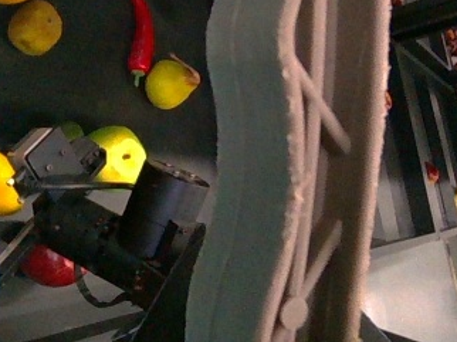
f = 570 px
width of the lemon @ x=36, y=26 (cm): 6
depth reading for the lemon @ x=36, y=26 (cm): 62
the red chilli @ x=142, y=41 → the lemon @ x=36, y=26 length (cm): 21
